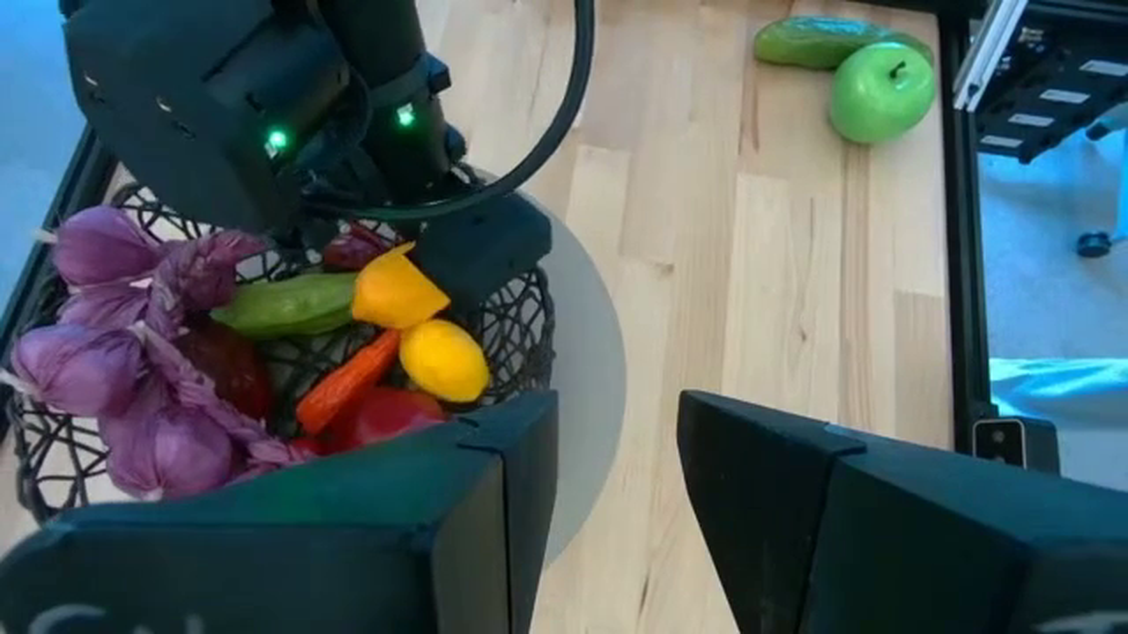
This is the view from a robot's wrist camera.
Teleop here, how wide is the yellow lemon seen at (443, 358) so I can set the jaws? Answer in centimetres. 6.6 centimetres
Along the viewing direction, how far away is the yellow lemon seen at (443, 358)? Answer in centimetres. 38.6 centimetres
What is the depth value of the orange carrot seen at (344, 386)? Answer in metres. 0.394 metres
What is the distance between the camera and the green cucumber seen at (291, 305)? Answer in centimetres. 39.9 centimetres
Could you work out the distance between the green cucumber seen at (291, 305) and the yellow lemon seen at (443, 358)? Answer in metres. 0.116 metres
